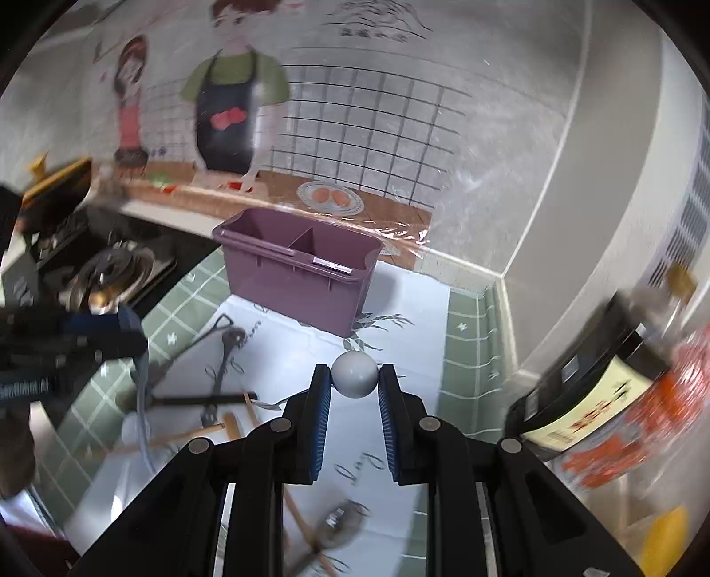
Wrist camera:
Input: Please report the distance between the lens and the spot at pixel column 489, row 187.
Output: 33.6 centimeters
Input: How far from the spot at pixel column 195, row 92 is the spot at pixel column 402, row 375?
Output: 61.6 centimeters
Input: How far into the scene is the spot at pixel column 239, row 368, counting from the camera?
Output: 28.1 centimeters
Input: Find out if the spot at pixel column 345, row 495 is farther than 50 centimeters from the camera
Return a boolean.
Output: False
